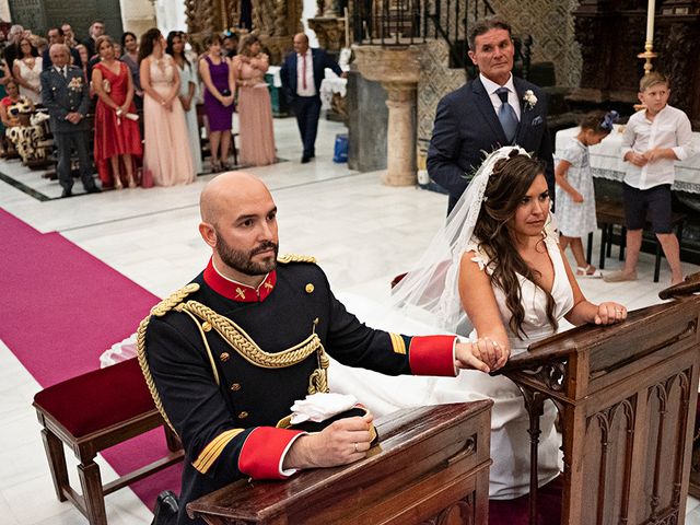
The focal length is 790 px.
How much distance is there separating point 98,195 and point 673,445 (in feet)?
26.3

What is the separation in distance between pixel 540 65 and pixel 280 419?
829cm

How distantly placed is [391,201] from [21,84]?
5751mm

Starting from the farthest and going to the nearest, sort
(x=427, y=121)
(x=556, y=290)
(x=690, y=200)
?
1. (x=427, y=121)
2. (x=690, y=200)
3. (x=556, y=290)

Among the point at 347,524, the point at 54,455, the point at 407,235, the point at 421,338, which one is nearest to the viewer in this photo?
the point at 347,524

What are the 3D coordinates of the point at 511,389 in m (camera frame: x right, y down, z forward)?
(0.57, 0.45, 2.80)

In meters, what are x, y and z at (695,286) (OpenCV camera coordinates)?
(1.05, 0.07, 2.39)

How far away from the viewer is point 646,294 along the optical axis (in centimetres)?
542

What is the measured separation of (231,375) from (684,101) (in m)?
5.76

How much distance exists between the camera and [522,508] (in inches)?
112

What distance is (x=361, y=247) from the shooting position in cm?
684

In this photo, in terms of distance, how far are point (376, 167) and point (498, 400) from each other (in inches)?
296

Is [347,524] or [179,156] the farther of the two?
[179,156]

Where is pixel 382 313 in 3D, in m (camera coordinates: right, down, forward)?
(0.16, 0.25, 3.82)

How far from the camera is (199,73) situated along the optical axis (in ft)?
33.5

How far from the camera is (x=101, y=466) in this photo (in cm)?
366

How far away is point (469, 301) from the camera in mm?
2691

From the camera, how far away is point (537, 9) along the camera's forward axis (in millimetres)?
9578

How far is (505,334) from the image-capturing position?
260 cm

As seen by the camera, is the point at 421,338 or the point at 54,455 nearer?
the point at 421,338

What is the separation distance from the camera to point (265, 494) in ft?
5.14

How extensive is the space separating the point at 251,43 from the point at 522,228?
337 inches

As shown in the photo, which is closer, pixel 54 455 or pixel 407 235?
pixel 54 455
